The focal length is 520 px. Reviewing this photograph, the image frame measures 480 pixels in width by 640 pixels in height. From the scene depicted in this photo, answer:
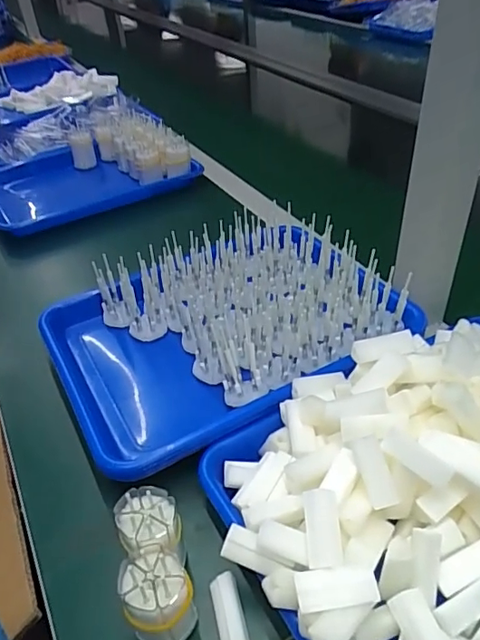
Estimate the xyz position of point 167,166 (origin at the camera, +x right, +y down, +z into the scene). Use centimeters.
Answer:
(-11.7, -24.6, 82.9)

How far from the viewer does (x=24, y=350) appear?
0.705 m

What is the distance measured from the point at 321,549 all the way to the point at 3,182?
832 millimetres

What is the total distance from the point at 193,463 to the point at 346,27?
185.8 centimetres

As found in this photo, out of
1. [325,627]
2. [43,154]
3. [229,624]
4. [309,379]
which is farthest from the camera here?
[43,154]

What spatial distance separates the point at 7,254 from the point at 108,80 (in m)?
0.690

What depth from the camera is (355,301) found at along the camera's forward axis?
0.510 metres

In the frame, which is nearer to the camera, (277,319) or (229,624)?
(229,624)

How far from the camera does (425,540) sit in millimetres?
323

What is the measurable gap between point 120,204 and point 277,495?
59.1 cm

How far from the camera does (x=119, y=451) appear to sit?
1.320ft

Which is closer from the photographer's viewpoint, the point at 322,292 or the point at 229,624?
the point at 229,624

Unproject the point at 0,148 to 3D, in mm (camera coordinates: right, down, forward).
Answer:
(-454, -324, 976)

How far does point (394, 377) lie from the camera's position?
0.381 meters

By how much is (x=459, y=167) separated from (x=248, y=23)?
2.293m

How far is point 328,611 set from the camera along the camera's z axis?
0.938 ft

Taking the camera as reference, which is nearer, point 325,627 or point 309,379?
point 325,627

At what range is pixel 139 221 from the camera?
0.761 meters

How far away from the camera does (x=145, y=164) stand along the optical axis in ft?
2.714

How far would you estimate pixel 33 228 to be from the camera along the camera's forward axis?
2.440ft

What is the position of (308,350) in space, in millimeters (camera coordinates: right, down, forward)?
(64, 29, 486)

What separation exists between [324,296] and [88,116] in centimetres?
78.2

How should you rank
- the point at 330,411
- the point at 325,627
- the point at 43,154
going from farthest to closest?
1. the point at 43,154
2. the point at 330,411
3. the point at 325,627
